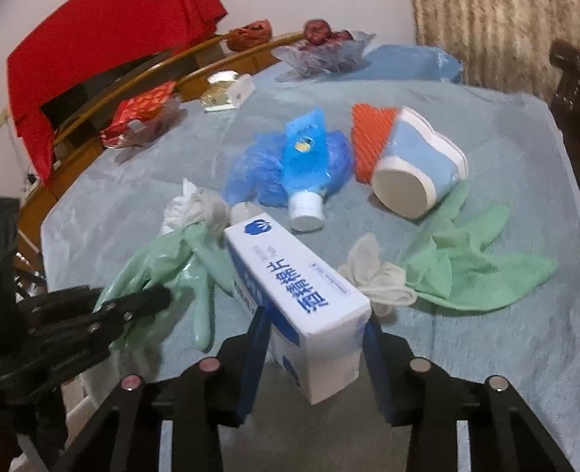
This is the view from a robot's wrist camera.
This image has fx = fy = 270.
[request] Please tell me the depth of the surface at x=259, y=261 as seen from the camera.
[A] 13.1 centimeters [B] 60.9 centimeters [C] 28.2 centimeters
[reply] [A] 13.1 centimeters
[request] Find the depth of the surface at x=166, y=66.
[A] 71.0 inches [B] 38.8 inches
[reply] [B] 38.8 inches
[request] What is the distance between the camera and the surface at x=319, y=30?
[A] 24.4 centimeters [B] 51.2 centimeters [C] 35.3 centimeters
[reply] [B] 51.2 centimeters
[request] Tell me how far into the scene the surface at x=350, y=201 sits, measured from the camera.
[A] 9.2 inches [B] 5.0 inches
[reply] [A] 9.2 inches
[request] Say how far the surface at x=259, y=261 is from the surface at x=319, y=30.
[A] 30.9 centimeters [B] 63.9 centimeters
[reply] [B] 63.9 centimeters
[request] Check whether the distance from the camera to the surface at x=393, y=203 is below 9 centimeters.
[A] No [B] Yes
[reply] [A] No
